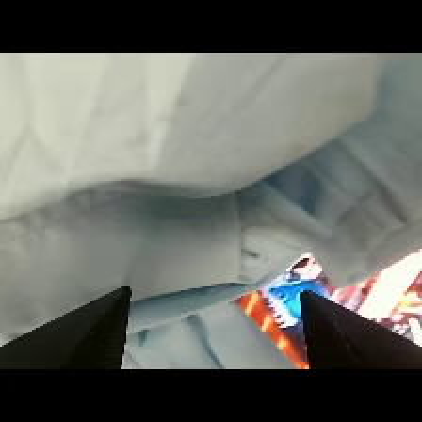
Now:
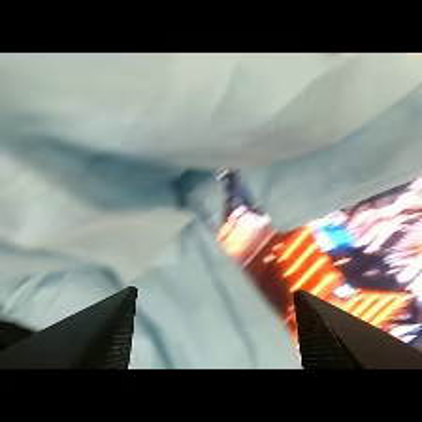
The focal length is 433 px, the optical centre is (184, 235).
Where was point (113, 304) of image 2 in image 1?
on the gripper
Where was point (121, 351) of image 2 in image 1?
on the gripper
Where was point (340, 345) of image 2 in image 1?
on the gripper
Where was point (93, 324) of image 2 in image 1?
on the gripper
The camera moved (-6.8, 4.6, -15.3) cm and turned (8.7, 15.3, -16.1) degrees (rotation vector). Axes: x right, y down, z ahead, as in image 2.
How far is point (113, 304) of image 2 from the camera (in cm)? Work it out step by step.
In image 1: it moves with the camera, so can't triangulate
Depth ≈ 14.6 cm
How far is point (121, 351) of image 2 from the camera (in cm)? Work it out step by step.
In image 1: it moves with the camera, so can't triangulate
Depth ≈ 15.3 cm
